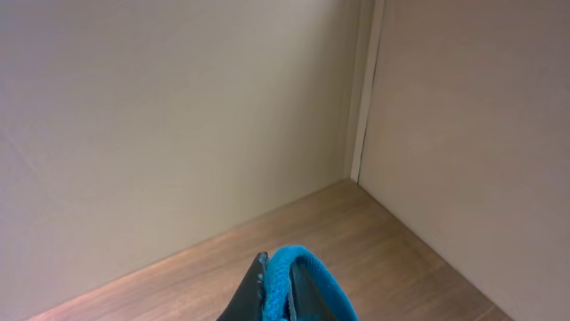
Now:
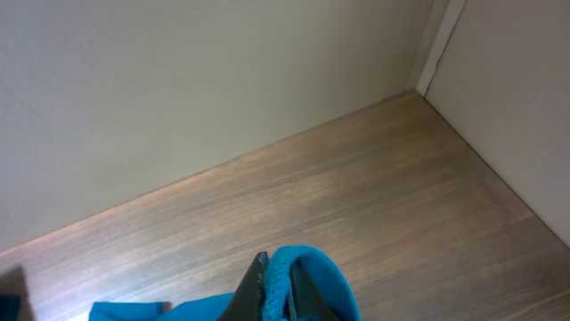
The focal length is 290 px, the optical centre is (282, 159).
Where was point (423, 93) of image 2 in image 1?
[356, 180]
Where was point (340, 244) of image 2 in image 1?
hidden
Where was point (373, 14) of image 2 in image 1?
[309, 125]
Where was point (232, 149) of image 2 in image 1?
[205, 230]
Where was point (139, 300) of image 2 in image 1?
out of view
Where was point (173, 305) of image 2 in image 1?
out of view
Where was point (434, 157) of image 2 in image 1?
[369, 226]
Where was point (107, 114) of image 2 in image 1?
[107, 197]
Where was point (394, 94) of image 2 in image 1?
[335, 182]
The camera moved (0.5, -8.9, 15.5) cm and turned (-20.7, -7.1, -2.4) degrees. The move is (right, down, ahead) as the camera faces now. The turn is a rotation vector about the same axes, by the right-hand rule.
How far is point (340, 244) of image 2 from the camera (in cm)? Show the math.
Match in image 1: hidden, so can't triangulate
Depth by eye ≈ 57.4 cm
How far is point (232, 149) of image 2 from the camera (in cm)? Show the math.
Match in image 1: (205, 230)
Lens distortion: small
Without the rotation = (205, 230) rotated by (20.7, 7.1, 2.4) degrees = (243, 121)
Disparity in y = 121 − 149 = -28 px
Pixels from centre = 121 − 159 = -38 px
Depth = (focal length × move down − pixels from centre × move ahead) ÷ disparity = (290 × (-8.9) − (-38) × 15.5) ÷ (-28) = (-2581 − (-589)) ÷ (-28) = -1992 ÷ (-28) = 71.1 cm
